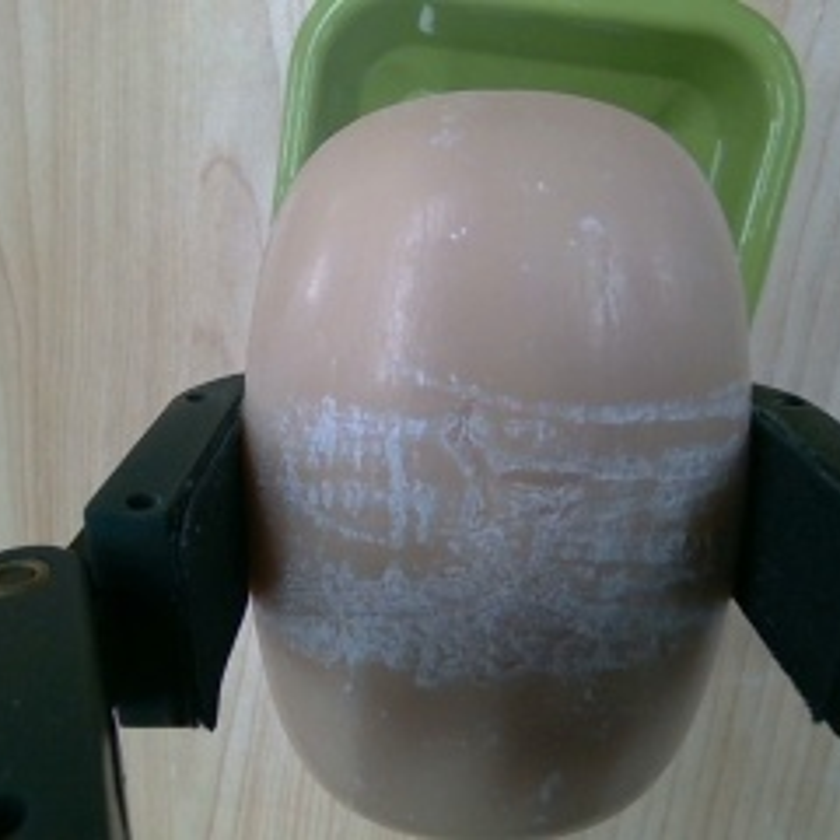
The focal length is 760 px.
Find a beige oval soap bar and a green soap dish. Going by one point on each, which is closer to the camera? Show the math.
Beige oval soap bar: at (502, 390), depth ≈ 6.5 cm
Green soap dish: at (687, 61), depth ≈ 13.6 cm
Comparison: 6.5 < 13.6
Closer: beige oval soap bar
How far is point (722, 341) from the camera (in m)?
0.072
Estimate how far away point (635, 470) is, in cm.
6.8
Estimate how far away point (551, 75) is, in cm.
14.4
